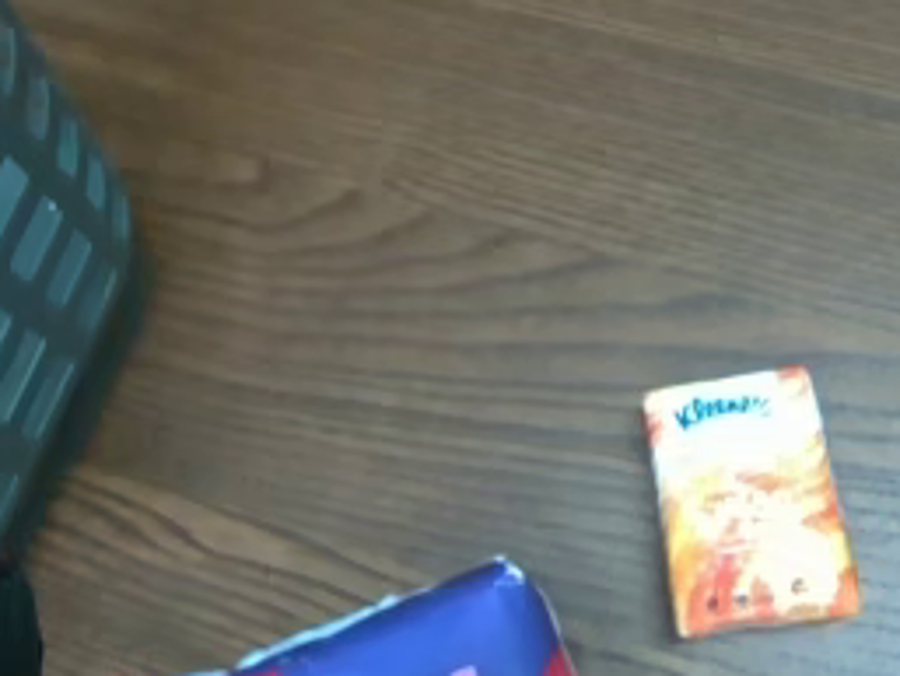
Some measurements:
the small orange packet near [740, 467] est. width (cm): 5.2
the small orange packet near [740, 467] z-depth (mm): 342
